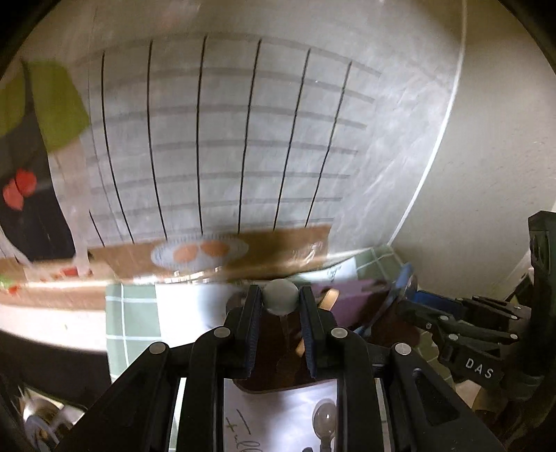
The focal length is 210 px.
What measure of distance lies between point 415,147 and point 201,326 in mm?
357

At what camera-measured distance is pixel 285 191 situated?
0.21 meters

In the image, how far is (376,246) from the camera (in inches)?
13.34

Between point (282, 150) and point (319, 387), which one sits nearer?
point (282, 150)

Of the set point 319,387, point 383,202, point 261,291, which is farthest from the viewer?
point 383,202

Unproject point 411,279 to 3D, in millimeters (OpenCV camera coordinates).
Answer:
(149, 49, 203)

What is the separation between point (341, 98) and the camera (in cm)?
15.9

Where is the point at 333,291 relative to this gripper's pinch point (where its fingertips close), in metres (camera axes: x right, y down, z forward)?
(0.052, 0.018, 0.060)

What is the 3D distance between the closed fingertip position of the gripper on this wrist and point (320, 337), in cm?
5.8

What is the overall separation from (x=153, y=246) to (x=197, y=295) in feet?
0.26

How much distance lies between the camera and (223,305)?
24.6 cm

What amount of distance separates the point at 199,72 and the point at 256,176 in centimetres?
10.7

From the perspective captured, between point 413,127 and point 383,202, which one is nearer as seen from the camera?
point 413,127

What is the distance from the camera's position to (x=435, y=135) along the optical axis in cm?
21.4

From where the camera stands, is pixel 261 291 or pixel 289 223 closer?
pixel 261 291

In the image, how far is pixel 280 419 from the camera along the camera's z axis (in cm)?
17.8

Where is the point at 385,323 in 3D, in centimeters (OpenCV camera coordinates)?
(12.6, 10.4, 21.5)

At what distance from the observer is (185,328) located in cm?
22.7

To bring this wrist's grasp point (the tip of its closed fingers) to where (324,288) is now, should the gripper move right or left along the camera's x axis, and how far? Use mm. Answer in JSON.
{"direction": "right", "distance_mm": 46}

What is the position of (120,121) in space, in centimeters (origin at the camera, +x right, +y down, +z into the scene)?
(-12.4, -8.8, 11.4)

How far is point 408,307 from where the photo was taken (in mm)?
147

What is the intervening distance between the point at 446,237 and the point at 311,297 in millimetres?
263

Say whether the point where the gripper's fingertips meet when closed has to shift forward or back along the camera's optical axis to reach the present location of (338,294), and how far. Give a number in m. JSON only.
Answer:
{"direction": "forward", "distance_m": 0.073}

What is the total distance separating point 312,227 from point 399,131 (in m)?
0.16

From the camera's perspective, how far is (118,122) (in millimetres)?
114

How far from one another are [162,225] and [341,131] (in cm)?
20.0

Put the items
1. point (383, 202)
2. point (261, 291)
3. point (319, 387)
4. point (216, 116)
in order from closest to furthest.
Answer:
point (261, 291), point (216, 116), point (319, 387), point (383, 202)
